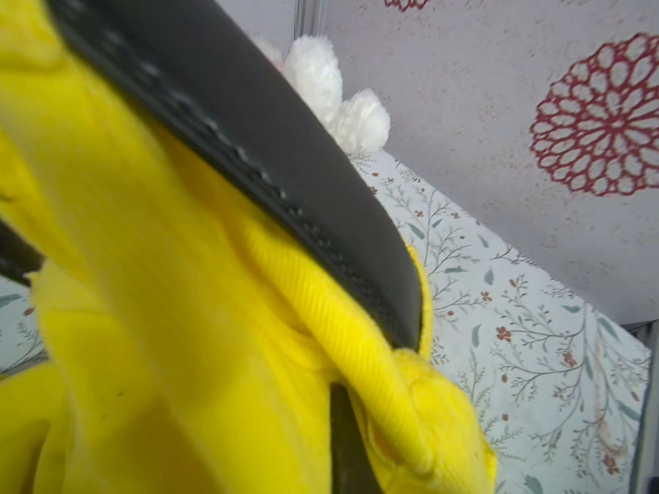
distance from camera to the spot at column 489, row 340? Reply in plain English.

About 12.4 in.

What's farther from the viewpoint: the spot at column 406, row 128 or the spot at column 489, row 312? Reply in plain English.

The spot at column 406, row 128 is deeper.

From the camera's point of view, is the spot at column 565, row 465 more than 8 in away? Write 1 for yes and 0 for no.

1

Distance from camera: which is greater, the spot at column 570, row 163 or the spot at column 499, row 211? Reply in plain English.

the spot at column 499, row 211

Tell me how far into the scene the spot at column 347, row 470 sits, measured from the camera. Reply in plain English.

2.4 in.

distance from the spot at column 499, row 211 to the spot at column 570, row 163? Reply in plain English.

approx 4.2 in

